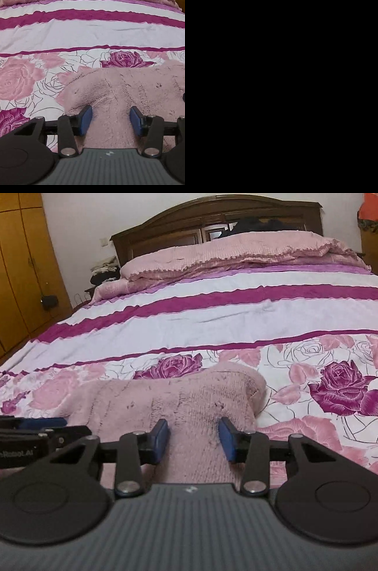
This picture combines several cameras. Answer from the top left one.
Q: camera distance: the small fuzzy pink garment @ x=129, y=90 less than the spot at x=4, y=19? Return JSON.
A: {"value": true}
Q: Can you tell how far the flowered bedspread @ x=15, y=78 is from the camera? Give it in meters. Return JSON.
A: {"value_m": 0.240}
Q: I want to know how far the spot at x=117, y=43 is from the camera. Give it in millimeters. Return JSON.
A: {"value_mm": 341}
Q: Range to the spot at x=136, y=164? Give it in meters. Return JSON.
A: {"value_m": 0.054}
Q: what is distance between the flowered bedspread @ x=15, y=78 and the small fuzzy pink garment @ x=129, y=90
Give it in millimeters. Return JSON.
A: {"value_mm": 205}
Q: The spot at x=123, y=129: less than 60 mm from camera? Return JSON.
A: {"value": false}
